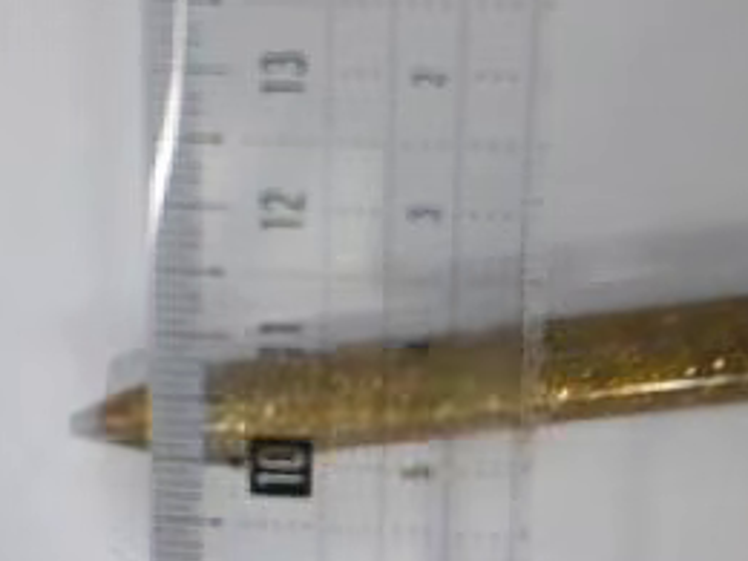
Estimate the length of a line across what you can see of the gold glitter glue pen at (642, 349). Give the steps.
Real size ≈ 1.3 cm
Edge pixels: (638, 311), (650, 411)
Apparent size = sqrt((650 - 638)^2 + (411 - 311)^2) = 101 px
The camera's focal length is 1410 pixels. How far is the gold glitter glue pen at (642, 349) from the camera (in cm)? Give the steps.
Distance from the camera = focal length * real size / apparent size = 1410 * 1.3 / 101 = 18.1 cm
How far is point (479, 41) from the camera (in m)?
0.11
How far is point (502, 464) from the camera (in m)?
0.11
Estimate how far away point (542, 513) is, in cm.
19.4
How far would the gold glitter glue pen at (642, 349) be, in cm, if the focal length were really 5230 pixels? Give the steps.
Distance from the camera = focal length * real size / apparent size = 5230 * 1.3 / 101 = 67.3 cm
